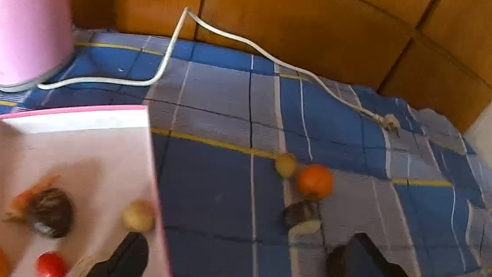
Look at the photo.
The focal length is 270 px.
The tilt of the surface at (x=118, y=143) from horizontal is 2 deg.
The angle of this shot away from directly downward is 45 deg.
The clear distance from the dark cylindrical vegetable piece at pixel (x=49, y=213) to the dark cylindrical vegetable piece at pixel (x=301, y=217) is 18 centimeters.
